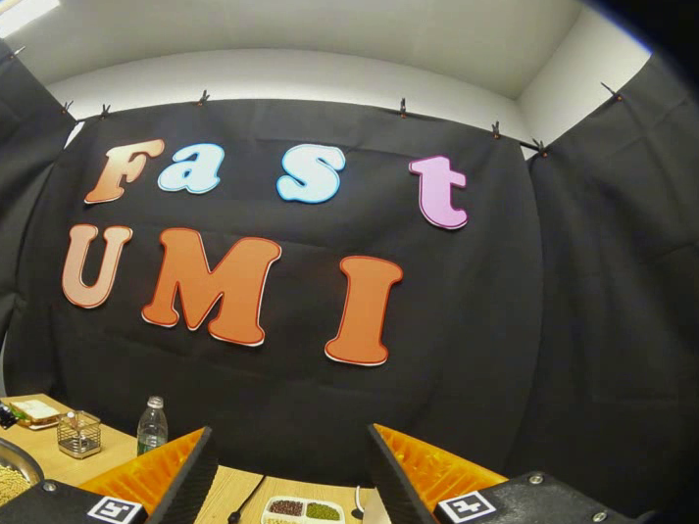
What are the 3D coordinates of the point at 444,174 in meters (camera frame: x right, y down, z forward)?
(0.278, -0.288, 0.872)

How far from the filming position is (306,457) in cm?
63.1

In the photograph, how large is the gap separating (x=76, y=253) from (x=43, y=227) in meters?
0.259

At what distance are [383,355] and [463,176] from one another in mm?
605

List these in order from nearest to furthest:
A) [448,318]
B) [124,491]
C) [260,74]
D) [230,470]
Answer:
[124,491]
[230,470]
[448,318]
[260,74]

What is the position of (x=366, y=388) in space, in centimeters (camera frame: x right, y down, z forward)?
(4.8, 32.3, 69.3)

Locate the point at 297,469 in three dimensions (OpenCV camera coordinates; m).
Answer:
(-0.101, 0.560, 0.619)

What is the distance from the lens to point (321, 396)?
679mm

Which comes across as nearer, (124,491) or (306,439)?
(124,491)

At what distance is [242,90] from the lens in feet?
3.849

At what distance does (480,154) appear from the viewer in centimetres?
92.7

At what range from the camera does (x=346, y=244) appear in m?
0.785

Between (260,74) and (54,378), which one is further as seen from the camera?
(260,74)

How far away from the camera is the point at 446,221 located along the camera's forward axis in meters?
0.829

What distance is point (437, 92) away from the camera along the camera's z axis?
1270mm

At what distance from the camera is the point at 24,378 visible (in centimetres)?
57.6

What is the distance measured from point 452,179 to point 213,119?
0.754 m

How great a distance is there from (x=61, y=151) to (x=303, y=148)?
1037 millimetres

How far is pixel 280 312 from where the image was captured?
0.725m

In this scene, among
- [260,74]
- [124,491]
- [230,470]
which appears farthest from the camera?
[260,74]

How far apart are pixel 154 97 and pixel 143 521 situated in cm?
171.2

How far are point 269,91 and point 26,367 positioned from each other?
4.987ft
